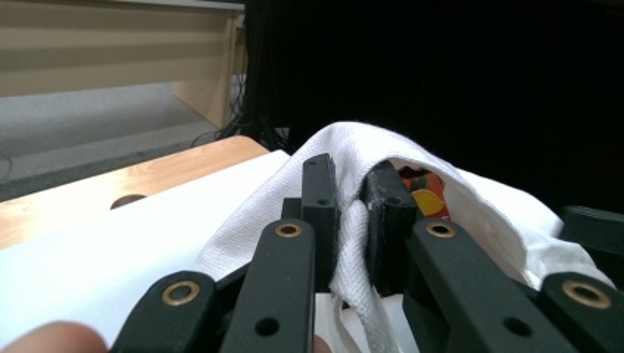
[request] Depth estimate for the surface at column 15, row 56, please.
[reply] About 1.103 meters
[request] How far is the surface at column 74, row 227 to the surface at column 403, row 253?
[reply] About 0.380 meters
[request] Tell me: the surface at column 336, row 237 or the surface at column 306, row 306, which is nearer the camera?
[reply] The surface at column 306, row 306
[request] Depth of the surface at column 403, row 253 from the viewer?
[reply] About 0.080 meters
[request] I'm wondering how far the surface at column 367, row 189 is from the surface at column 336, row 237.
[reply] About 0.019 meters
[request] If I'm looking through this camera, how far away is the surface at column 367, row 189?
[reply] About 0.094 meters
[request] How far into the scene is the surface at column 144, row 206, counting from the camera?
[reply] About 0.383 meters
